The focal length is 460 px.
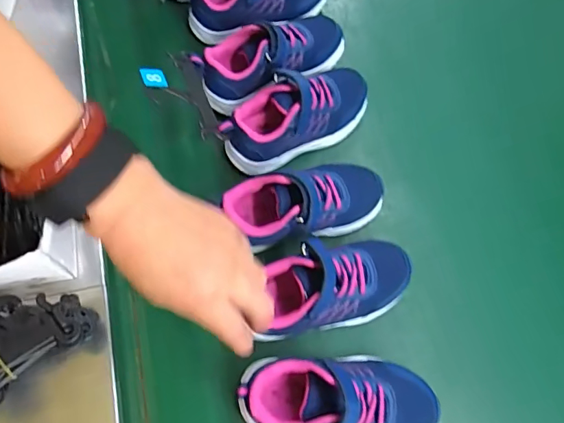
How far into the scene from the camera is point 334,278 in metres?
0.401

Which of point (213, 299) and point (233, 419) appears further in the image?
point (233, 419)

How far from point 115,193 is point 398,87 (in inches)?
17.36

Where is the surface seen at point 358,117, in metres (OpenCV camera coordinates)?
(0.086, -0.105, 0.521)

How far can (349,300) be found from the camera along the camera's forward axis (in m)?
0.421

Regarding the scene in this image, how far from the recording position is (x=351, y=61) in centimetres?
54.9

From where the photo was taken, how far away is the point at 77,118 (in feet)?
0.841

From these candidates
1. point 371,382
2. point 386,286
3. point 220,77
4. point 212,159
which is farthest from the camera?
point 212,159

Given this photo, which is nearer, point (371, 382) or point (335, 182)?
point (371, 382)

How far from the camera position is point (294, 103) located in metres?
0.460

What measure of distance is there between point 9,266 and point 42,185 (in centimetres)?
13.7

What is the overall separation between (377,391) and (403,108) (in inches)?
14.85

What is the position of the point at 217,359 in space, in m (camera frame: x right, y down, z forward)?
(-0.059, 0.137, 0.430)

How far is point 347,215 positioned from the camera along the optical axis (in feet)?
1.548

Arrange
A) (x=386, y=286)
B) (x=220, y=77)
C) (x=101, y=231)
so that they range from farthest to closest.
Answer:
(x=220, y=77) → (x=386, y=286) → (x=101, y=231)

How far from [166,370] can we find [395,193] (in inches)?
11.83

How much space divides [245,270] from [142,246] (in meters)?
0.065

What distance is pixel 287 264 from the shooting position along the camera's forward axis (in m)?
0.419

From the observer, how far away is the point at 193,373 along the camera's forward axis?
42.8 cm

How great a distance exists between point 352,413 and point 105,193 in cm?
24.2

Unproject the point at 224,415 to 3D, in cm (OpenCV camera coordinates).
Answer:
(-5.2, 18.5, 42.2)

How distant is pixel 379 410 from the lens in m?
0.380
